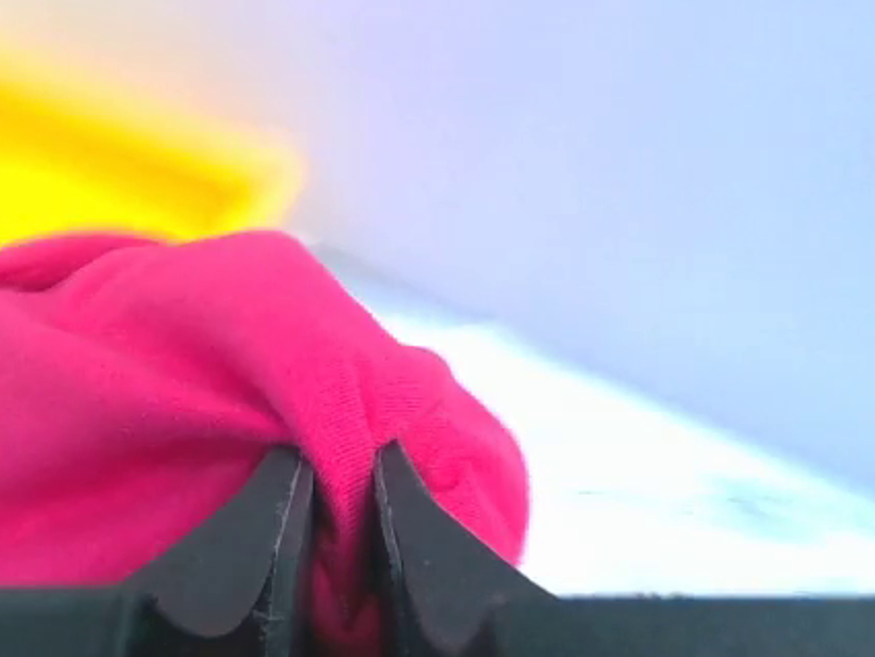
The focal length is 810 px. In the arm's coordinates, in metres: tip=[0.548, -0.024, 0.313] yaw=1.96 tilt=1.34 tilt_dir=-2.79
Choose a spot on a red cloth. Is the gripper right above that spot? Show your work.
Red cloth: at (68, 396)
Going straight down, the gripper lands at: (340, 451)
Error right in the image: about -0.049 m
Error up in the image: about 0.005 m
Image right, in the arm's axes = (cos(yaw), sin(yaw)) = (cos(1.96), sin(1.96)) = (-0.379, 0.925)
Image up, in the arm's axes = (-sin(yaw), cos(yaw)) = (-0.925, -0.379)
Move = error right * image right + error up * image up = -0.049 * (-0.379, 0.925) + 0.005 * (-0.925, -0.379) = (0.014, -0.047) m
New position = tip + move = (0.548, -0.024) + (0.014, -0.047) = (0.562, -0.071) m
Length of the move = sqrt(0.014^2 + (-0.047)^2) = 0.049 m
Lined up (within 0.02 m)? 0.049 >= 0.02, so no
